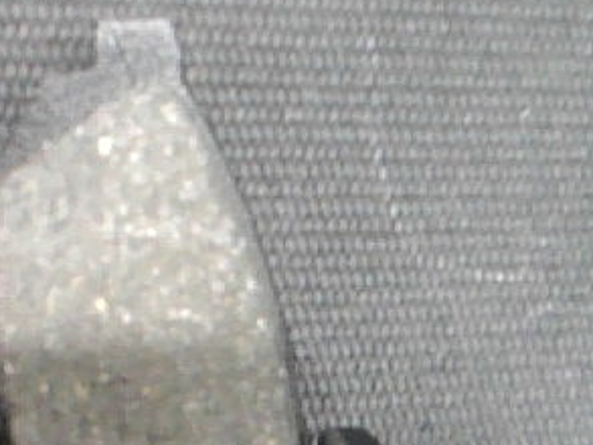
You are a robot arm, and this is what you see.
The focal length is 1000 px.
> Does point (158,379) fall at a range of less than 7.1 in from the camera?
yep
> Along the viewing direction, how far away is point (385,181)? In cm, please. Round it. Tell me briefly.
The depth of point (385,181) is 14 cm.
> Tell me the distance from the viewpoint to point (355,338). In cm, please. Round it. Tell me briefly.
Point (355,338) appears at a camera distance of 14 cm.
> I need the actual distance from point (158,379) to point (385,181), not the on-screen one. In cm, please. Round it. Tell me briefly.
The 3D distance between point (158,379) and point (385,181) comes to 5 cm.
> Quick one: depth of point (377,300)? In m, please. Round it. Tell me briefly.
From the lens, point (377,300) is about 0.14 m away.
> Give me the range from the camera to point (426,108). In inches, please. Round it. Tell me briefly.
Point (426,108) lies at roughly 6 in from the camera.
